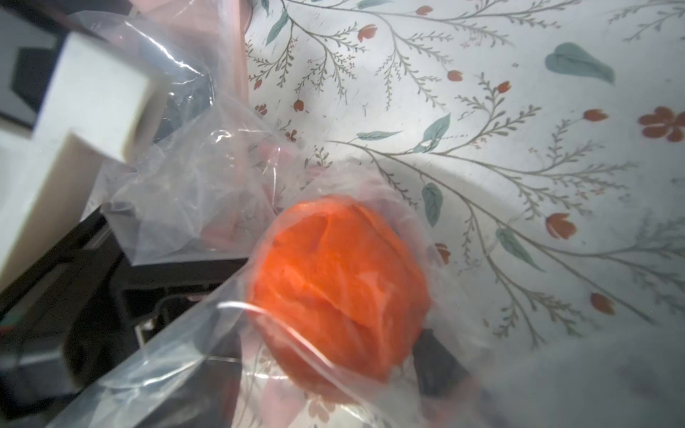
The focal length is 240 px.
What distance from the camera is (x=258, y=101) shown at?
0.681ft

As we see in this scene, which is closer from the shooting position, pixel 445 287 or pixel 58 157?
pixel 58 157

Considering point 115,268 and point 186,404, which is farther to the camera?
point 115,268

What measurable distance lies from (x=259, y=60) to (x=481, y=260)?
23.5cm

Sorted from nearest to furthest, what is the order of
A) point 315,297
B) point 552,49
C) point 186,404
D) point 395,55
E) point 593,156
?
point 186,404 < point 315,297 < point 593,156 < point 552,49 < point 395,55

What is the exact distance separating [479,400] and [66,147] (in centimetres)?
13.9

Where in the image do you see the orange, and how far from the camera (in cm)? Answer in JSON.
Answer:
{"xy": [337, 297], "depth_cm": 8.2}

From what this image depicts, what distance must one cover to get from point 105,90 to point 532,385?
18.1 cm

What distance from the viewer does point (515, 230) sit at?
0.369ft

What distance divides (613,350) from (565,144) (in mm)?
83

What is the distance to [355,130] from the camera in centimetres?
16.2

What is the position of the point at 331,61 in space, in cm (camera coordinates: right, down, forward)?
(0.0, -10.9, 18.9)

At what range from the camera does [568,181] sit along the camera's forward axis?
0.363ft

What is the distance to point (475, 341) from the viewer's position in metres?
0.11

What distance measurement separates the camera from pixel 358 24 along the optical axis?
0.19 meters

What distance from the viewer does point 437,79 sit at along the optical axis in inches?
5.93

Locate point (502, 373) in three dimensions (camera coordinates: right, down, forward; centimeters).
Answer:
(7.1, 6.3, 10.0)

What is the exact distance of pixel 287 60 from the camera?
209 millimetres
